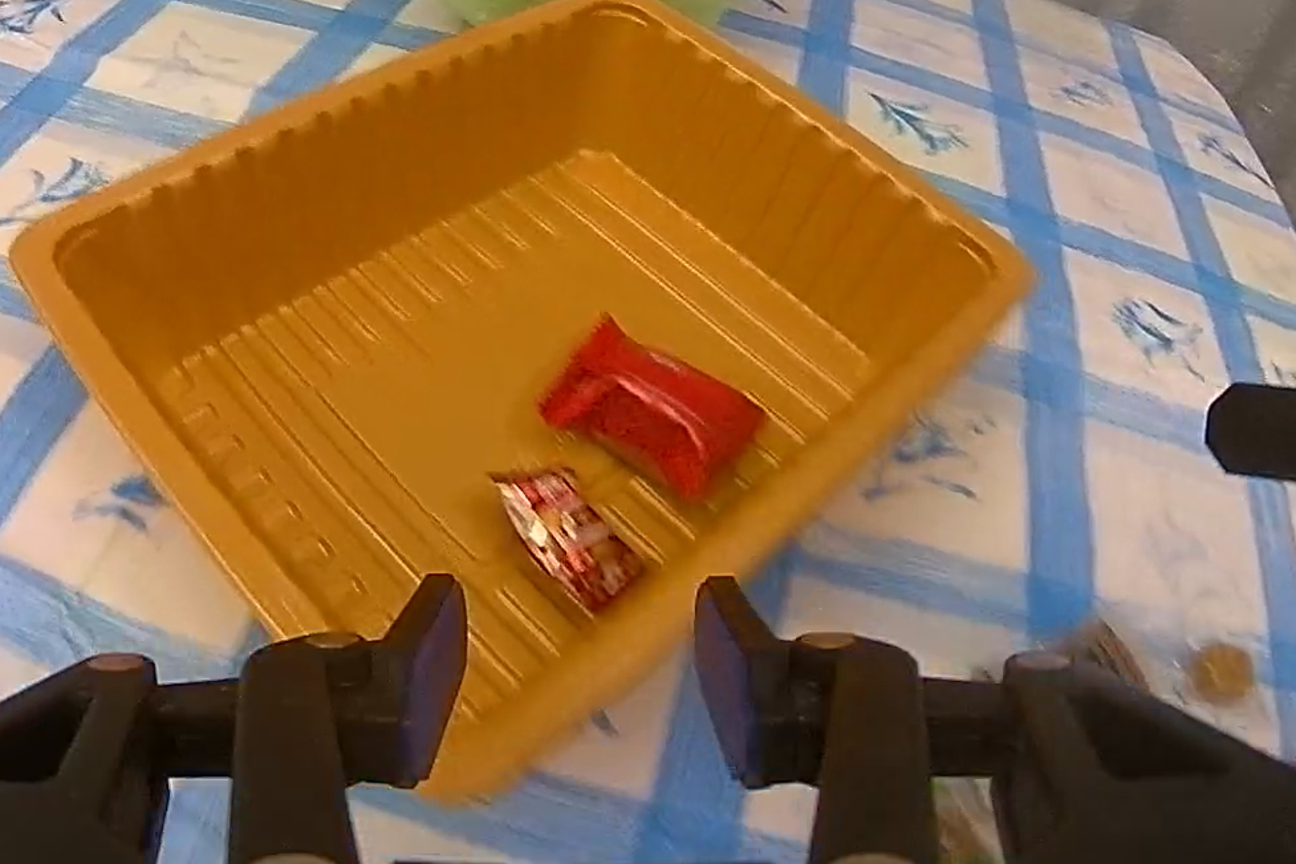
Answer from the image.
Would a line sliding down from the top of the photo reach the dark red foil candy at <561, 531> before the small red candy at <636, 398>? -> No.
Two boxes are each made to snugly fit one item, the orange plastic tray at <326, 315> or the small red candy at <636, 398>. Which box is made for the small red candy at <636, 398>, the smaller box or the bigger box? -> The smaller box.
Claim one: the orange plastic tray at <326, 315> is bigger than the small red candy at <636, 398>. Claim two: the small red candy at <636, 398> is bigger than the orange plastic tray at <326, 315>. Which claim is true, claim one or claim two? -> Claim one.
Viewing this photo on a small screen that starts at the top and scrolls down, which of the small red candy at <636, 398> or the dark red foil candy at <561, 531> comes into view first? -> The small red candy.
